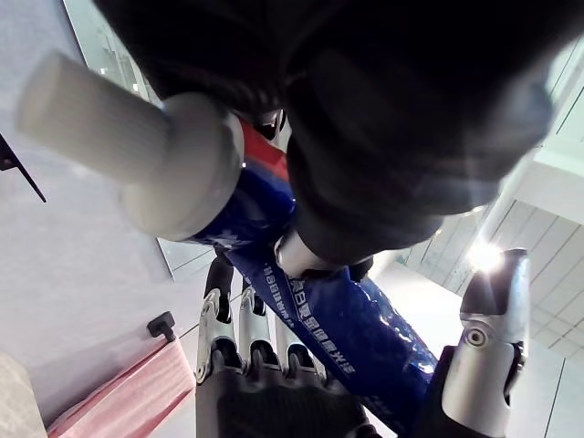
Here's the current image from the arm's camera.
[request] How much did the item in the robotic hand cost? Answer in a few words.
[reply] Can't tell from the photo.
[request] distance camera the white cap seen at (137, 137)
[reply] Approx. 2.6 inches
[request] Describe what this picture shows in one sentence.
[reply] A black and silver robotic hand holds a shiny tube with printed writing, with a pink cloth hanging in the background and a bright light shining overhead.
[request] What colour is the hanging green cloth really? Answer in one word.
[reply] Pink
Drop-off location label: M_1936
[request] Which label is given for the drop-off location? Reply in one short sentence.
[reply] The drop-off location label is M_1936.
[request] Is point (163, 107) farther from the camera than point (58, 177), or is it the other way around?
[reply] Point (58, 177)
